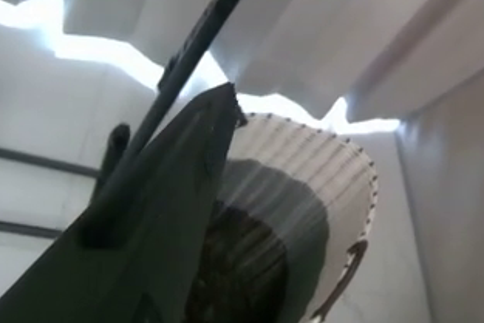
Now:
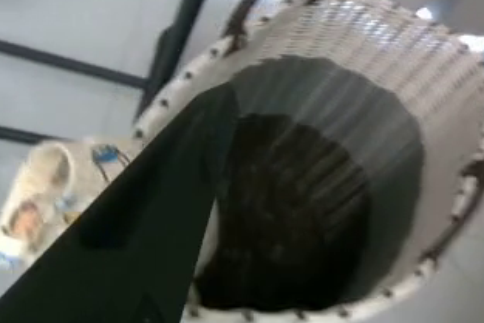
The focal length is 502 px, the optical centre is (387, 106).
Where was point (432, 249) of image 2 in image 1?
[320, 308]
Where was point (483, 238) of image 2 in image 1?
[388, 294]
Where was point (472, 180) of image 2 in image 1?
[353, 256]
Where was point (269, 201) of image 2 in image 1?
[203, 271]
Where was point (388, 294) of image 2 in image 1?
out of view
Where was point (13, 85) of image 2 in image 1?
out of view
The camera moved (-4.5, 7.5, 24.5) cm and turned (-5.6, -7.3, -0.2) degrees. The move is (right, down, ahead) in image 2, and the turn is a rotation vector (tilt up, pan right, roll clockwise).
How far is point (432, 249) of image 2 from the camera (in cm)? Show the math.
Match in image 1: (320, 308)
Lens distortion: small
With the camera's turn undone = (320, 308) rotated by (5.6, 7.3, 0.2) degrees = (385, 251)
Parallax in x = 385 − 432 = -47 px
Pixels from centre = 385 − 387 = -2 px
Depth = (focal length × move right − pixels from centre × move ahead) / parallax = (502 × (-4.5) − (-2) × 24.5) / (-47) = (-2259 − (-49)) / (-47) = -2210 / (-47) = 47.0 cm
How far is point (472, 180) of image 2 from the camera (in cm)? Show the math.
Match in image 1: (353, 256)
Lens distortion: small
With the camera's turn undone = (353, 256) rotated by (5.6, 7.3, 0.2) degrees = (417, 204)
Parallax in x = 417 − 472 = -55 px
Pixels from centre = 417 − 387 = 30 px
Depth = (focal length × move right − pixels from centre × move ahead) / parallax = (502 × (-4.5) − 30 × 24.5) / (-55) = (-2259 − 735) / (-55) = -2994 / (-55) = 54.4 cm
